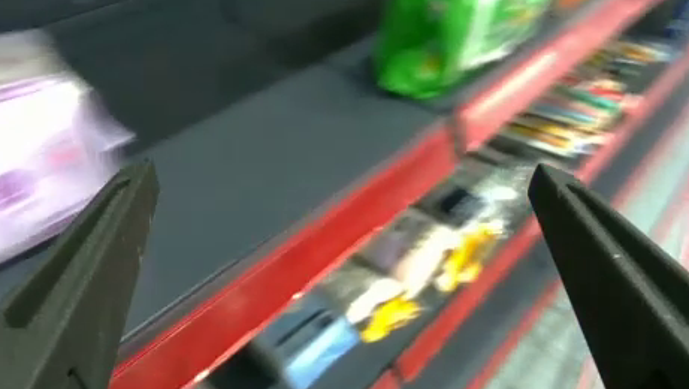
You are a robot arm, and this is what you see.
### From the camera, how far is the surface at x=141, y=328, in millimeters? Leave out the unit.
265

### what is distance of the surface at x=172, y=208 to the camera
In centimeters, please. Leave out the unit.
33.4

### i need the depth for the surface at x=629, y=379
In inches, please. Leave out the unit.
3.8

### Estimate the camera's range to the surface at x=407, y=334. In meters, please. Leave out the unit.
0.752

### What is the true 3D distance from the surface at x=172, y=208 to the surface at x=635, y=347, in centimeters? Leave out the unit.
29.6

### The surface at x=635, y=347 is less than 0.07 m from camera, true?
no

